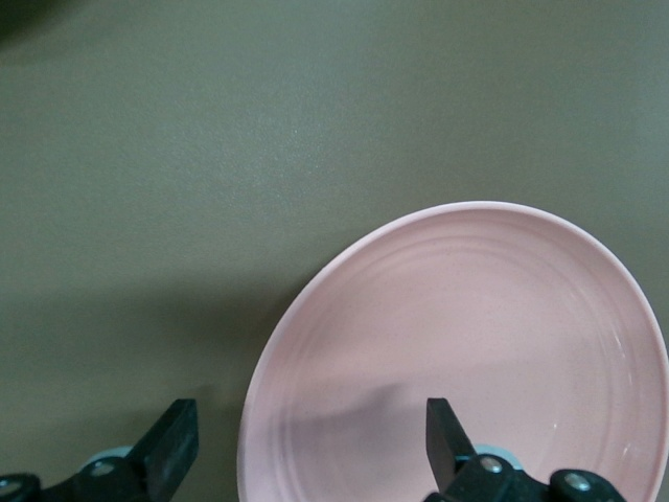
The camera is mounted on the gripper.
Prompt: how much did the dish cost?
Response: Can't tell from a photo.

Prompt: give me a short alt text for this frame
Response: A round pale pink dish on a plain grey-green surface, with black gripper fingers at the bottom edge.

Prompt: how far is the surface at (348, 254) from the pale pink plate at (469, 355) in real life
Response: 82 millimeters

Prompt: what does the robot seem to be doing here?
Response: It looks to be positioning its gripper at the pink dish, possibly to pick it up or having just put it down.

